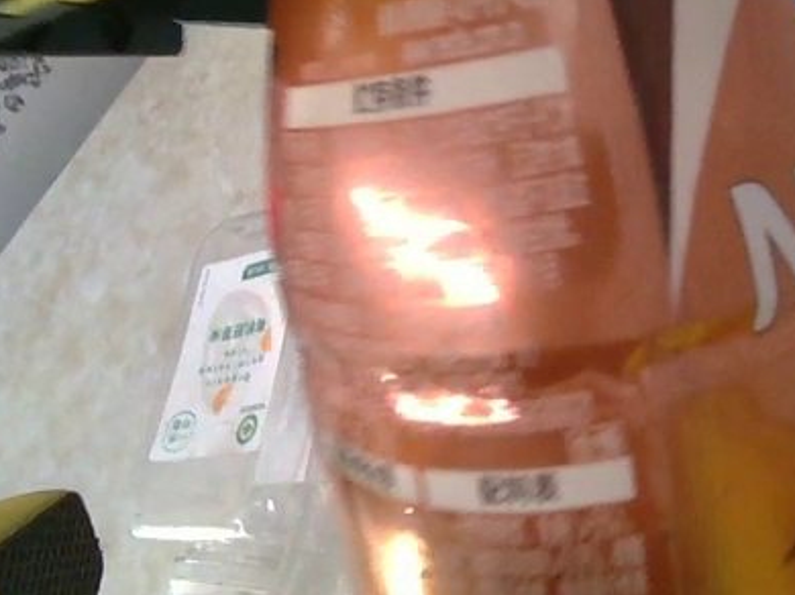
### Is the gripper to the right of the white-green label? Reply YES or NO.
YES

### In this photo, would you say the brown bottle is down or up from the white-green label?
up

### With the wrist camera held in place, toward which side should the brown bottle be moved to centre it horizontally in the image?
left

### In camera depth, does carrying the brown bottle to the white-green label take it farther from the lens or closer to the lens?
farther

